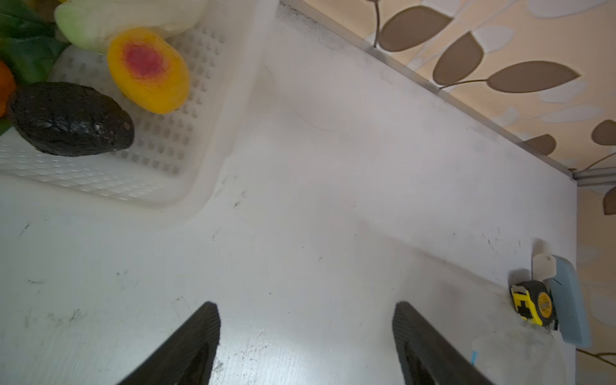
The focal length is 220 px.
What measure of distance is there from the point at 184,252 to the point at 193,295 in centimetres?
4.5

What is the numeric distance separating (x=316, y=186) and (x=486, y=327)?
0.401 meters

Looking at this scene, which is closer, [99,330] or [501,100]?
[99,330]

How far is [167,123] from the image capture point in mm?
231

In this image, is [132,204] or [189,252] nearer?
[132,204]

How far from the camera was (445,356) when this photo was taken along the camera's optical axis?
2.52 inches

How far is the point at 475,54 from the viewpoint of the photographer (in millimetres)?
346

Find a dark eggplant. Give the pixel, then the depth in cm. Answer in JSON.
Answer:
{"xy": [70, 123], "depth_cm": 16.4}

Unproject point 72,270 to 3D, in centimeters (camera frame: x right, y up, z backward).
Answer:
(-22.0, -6.9, -20.1)

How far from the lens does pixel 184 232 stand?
0.769ft

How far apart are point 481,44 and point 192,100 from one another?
0.424 m

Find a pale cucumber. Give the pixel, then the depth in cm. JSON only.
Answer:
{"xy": [99, 20], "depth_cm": 18.0}

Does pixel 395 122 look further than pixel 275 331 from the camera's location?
Yes

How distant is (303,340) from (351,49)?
39.9cm

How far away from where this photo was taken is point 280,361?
0.259m

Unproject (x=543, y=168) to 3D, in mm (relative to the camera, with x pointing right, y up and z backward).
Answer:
(551, 52, -499)

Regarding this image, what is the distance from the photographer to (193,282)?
23.4 centimetres

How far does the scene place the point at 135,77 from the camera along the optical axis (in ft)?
0.585

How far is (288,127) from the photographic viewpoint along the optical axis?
0.946 feet
